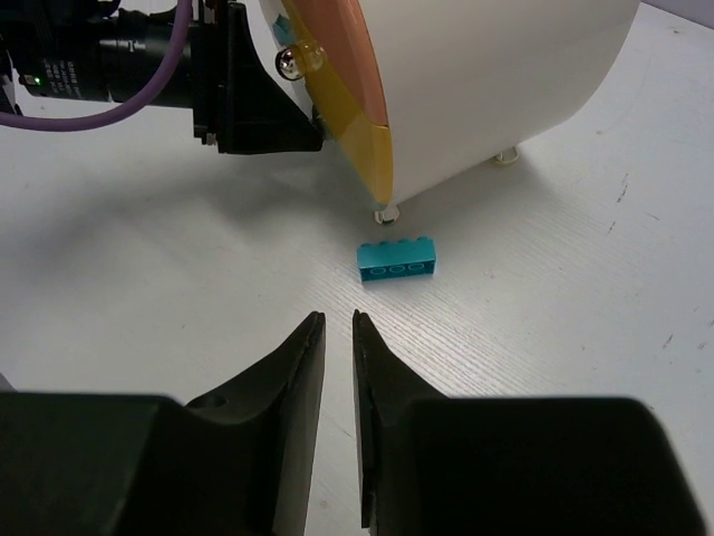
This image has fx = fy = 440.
Q1. If the items were numbered upward starting from the bottom of the picture, which of the cream drum or the teal brick @ column 396, row 260 gets the smaller number?
A1. the teal brick

Q2. Taking min over x of the image's centre point and the cream drum, which would be picked, the object or the centre?
A2. the centre

